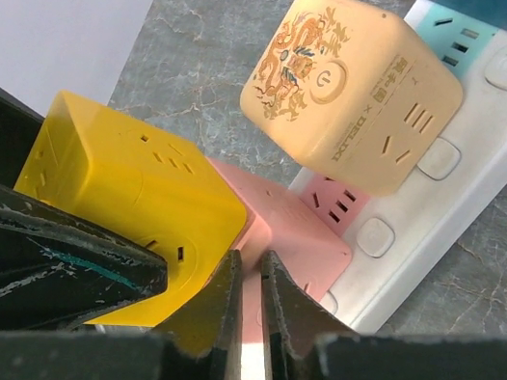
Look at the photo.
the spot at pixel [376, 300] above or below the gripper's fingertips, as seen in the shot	below
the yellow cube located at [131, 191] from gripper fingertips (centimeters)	5.1
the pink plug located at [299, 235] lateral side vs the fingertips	right
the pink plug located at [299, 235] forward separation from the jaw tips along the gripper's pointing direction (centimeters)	1.2
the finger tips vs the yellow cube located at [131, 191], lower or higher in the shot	lower
